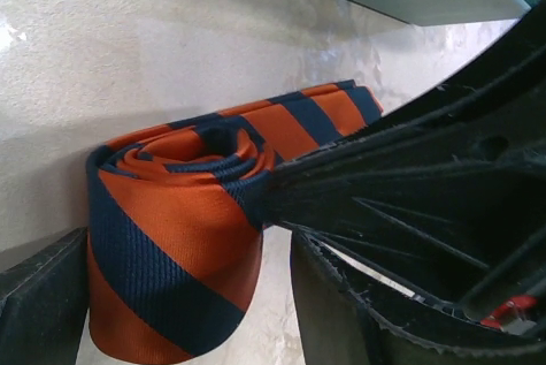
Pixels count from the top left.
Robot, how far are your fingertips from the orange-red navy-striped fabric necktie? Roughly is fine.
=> 34 mm
